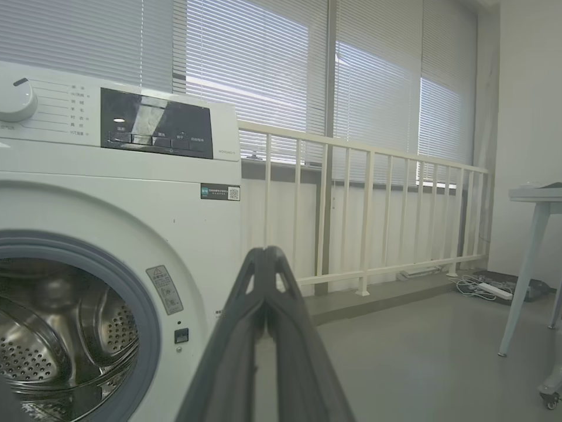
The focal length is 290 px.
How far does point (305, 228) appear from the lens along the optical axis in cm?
158.0

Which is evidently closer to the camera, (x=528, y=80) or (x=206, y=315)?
(x=206, y=315)

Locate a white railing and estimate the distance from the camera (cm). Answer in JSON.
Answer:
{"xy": [366, 217], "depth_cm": 164.2}

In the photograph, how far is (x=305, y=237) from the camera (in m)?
1.58

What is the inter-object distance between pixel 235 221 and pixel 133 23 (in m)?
1.25

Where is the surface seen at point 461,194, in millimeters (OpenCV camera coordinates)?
(1403, -127, 2253)

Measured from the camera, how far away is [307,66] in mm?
1657

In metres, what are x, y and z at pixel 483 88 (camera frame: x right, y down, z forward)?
(1.941, -1.170, 2.720)

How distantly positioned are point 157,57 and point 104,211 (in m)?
1.17

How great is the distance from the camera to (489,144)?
8.739 feet

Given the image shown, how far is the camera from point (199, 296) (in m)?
0.43

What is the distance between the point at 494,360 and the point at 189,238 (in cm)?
138.6

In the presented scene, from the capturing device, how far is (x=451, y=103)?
2488 mm

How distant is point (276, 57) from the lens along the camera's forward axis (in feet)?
5.08

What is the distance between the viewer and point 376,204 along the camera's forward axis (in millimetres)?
1714

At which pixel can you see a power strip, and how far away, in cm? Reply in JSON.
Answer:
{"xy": [484, 288], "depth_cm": 182.5}

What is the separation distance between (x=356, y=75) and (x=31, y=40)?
66.47 inches

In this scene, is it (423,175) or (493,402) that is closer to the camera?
(493,402)
